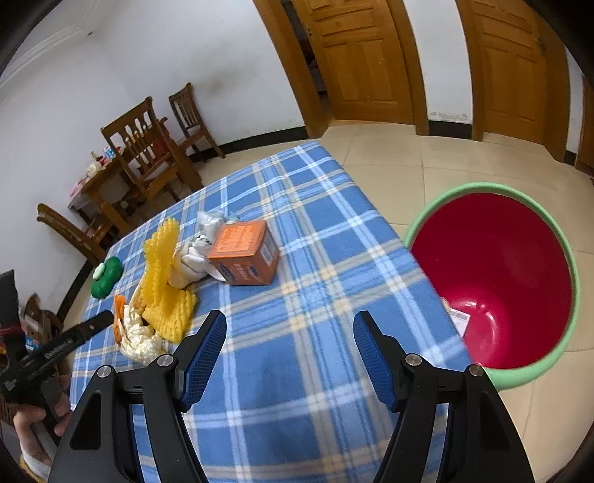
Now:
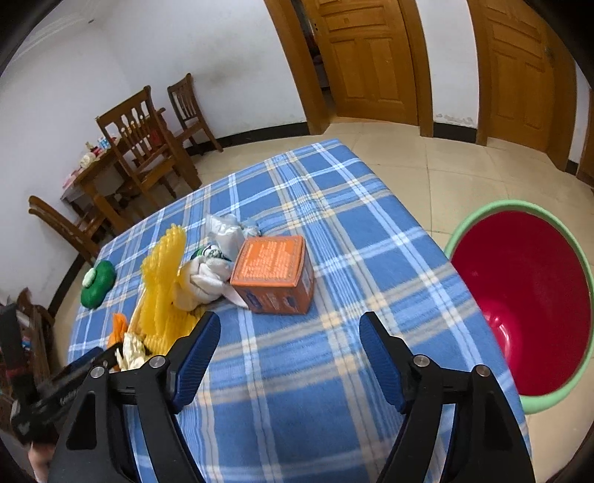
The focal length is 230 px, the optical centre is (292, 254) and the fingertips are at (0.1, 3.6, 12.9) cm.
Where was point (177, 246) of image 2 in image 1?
[172, 234]
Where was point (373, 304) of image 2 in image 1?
[324, 274]
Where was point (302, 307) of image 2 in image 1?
[265, 278]
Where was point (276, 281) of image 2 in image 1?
[240, 253]
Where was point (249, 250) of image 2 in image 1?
[224, 233]
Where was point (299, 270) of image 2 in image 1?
[258, 244]
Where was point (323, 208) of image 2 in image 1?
[294, 200]
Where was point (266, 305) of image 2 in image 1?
[237, 276]
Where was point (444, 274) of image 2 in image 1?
[391, 247]
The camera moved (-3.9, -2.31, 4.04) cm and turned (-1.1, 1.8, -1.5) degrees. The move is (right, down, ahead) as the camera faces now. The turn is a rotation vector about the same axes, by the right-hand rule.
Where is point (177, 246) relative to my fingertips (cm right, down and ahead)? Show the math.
Same point in image 1: (172, 234)
Lens distortion: too large to triangulate
Estimated depth ≈ 17.2 cm
Right of the camera ≈ -9.4 cm
Down from the camera ≈ -0.6 cm
From the fingertips = (right, down, depth) - fingertips = (-9.4, -0.6, 17.2) - (0.1, 3.6, 12.9) = (-9.5, -4.2, 4.3) cm
Between the fingers? no
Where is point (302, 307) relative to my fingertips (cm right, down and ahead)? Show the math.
Same point in image 1: (265, 278)
Lens distortion: small
Without the rotation = (265, 278) rotated by (1.1, -1.8, 1.5) degrees = (257, 273)
Shift in x = 257 - 302 = -45 px
Pixels from centre = 257 - 292 = -35 px
Depth = (focal length * move right - pixels from centre * move ahead) / shift = (230 * (-3.9) - (-35) * 4.04) / (-45) = (-897 - (-141.4)) / (-45) = -755.6 / (-45) = 16.8 cm
Right of the camera = (x - centre x) * depth / focal length = (302 - 292) * 16.8 / 230 = 0.7 cm
Down from the camera = (y - centre y) * depth / focal length = (307 - 254) * 16.8 / 230 = 3.9 cm
From the fingertips = (right, down, depth) - fingertips = (0.7, 3.9, 16.8) - (0.1, 3.6, 12.9) = (0.6, 0.3, 3.9) cm
Between the fingers? no
